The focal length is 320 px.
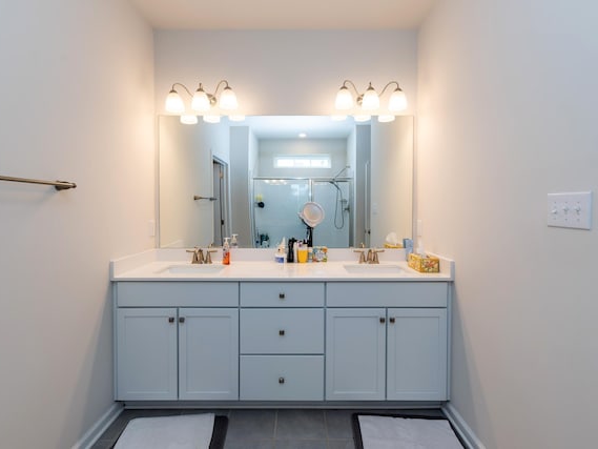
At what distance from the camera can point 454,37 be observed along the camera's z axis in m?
1.81

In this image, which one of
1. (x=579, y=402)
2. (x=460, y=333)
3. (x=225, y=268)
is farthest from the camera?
(x=225, y=268)

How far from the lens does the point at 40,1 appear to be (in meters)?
1.30

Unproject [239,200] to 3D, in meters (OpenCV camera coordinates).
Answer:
(-0.46, -0.19, 2.44)

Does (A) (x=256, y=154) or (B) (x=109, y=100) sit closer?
(B) (x=109, y=100)

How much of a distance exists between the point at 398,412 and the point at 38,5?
268cm

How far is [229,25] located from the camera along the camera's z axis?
227 cm

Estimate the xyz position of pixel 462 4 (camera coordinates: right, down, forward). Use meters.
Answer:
(0.88, -1.17, 1.72)

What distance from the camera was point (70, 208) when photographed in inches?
58.5

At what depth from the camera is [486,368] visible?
5.03ft

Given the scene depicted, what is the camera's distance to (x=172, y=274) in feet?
6.67

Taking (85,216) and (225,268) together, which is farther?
(225,268)

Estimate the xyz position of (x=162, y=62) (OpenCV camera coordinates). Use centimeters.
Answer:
(-99, -118, 232)

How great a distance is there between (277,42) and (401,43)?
2.96 feet

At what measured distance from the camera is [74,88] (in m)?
1.49

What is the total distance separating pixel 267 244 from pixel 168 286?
0.82 metres

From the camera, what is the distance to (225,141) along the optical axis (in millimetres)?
2406

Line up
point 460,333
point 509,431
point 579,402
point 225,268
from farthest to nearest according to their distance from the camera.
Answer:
point 225,268 → point 460,333 → point 509,431 → point 579,402

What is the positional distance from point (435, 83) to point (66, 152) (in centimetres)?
213

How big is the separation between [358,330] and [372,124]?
147cm

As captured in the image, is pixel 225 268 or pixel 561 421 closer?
pixel 561 421

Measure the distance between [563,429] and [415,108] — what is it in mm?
2009

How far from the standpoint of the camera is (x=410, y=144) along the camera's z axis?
2.38m
